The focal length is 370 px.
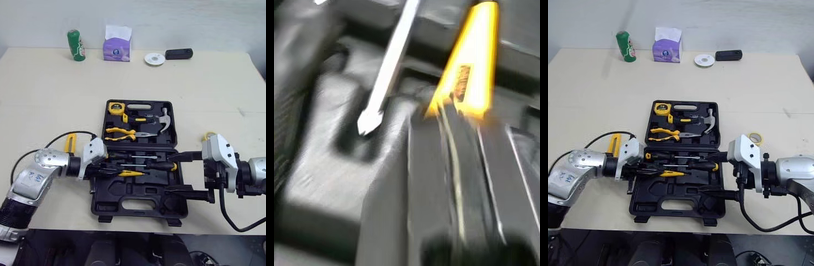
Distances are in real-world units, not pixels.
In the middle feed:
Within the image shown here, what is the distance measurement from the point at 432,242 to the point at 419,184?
1.1 centimetres

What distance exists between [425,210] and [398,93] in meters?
0.055

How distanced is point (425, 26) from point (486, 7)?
0.075 ft

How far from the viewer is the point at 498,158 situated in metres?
0.065

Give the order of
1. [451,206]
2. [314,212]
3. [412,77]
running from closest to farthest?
1. [451,206]
2. [314,212]
3. [412,77]

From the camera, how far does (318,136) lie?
9.0 cm

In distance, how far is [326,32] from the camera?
0.339 feet

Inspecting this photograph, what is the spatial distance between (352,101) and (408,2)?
42 millimetres

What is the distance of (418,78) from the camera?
0.114m

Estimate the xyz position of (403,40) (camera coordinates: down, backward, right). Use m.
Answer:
(-0.028, -0.113, -0.001)

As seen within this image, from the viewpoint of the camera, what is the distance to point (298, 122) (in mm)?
91

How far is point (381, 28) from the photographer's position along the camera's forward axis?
0.116 meters

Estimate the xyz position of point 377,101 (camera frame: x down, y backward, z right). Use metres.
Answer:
(-0.009, -0.102, -0.008)

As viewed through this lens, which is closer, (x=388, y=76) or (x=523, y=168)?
(x=523, y=168)

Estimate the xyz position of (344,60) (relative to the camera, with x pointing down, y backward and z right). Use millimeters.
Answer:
(-22, -111, -19)

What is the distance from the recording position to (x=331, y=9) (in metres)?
0.110

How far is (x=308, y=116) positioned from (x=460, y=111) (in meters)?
0.038

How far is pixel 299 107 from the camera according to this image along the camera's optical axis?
0.091m

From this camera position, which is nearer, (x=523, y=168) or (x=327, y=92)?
(x=523, y=168)

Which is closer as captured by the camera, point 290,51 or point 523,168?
point 523,168

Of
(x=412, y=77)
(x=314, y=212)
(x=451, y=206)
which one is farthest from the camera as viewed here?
(x=412, y=77)

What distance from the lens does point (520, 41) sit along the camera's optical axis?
11.6cm
